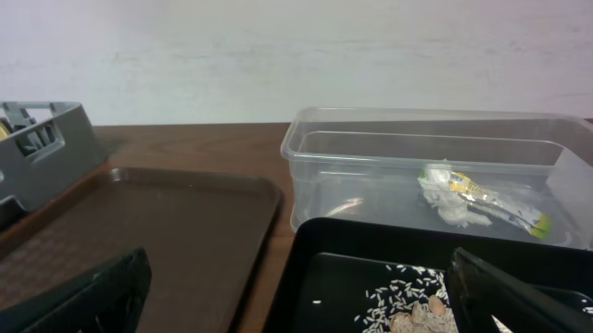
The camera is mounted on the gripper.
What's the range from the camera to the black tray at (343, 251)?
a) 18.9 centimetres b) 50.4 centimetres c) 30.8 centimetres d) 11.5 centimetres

c) 30.8 centimetres

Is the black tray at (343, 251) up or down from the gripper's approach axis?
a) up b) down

b) down

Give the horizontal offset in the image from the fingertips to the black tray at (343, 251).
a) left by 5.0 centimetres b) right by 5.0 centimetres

b) right by 5.0 centimetres

